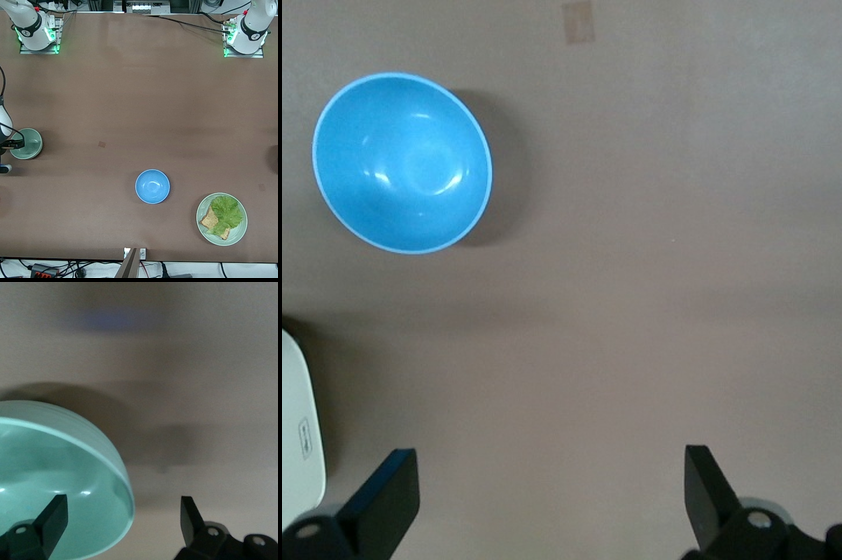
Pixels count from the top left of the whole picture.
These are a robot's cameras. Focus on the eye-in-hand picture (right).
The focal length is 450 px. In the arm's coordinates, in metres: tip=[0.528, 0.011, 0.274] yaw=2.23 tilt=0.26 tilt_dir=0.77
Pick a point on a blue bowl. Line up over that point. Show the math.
Blue bowl: at (401, 162)
Where the gripper would land: (561, 250)
Offset right in the image ≈ -0.135 m
Offset up in the image ≈ 0.085 m
Image right, in the arm's axes = (cos(yaw), sin(yaw)) = (cos(2.23), sin(2.23)) = (-0.612, 0.790)
Image up, in the arm's axes = (-sin(yaw), cos(yaw)) = (-0.790, -0.612)
Move = offset right * image right + offset up * image up = -0.135 * (-0.612, 0.790) + 0.085 * (-0.790, -0.612) = (0.015, -0.159) m
New position = tip + move = (0.528, 0.011) + (0.015, -0.159) = (0.543, -0.148) m
Length of the move = sqrt(0.015^2 + (-0.159)^2) = 0.160 m
Lined up before moving (within 0.02 m)? 0.160 >= 0.02, so no
